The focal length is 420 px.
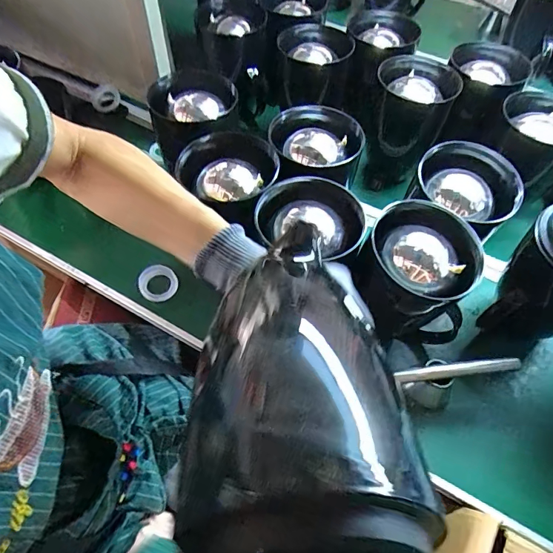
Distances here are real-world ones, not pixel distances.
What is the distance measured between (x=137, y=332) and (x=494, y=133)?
24.12 inches

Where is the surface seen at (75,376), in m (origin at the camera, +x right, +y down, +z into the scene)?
(-0.208, 0.104, 0.441)

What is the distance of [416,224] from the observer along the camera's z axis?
19.72 inches

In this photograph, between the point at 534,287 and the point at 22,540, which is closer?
the point at 22,540

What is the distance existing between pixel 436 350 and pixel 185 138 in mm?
468

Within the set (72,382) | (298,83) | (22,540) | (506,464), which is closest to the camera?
(22,540)

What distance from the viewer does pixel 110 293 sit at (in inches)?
25.44

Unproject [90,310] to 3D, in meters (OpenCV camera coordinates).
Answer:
(-0.297, 0.054, 0.680)

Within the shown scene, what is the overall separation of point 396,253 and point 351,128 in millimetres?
202

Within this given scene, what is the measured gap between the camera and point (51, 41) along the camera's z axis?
33.43 inches

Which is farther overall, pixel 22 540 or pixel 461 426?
pixel 461 426

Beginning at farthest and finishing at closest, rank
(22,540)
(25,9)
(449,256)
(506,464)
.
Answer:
(25,9) > (506,464) > (449,256) > (22,540)

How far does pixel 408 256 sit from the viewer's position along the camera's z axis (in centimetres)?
50.1

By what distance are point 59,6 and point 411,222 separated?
2.431 ft

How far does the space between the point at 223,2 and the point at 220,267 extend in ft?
2.070

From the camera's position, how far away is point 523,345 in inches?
24.39

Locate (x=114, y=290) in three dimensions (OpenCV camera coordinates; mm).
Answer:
(-245, 21, 644)

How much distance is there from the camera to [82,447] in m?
0.403

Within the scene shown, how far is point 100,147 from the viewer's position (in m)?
0.389

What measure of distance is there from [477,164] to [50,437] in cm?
58.0

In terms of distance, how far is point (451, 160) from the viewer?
22.80 inches

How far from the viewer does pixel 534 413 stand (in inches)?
22.41

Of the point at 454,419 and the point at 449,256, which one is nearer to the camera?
the point at 449,256
